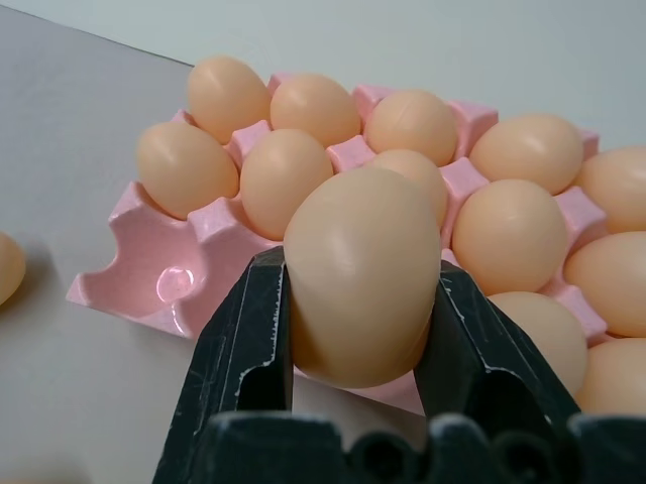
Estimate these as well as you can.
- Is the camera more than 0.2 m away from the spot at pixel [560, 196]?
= no
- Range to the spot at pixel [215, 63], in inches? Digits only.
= 7.6
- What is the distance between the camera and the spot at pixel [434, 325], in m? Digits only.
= 0.076
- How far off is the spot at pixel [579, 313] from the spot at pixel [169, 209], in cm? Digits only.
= 16.5
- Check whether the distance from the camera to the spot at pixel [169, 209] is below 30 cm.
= yes
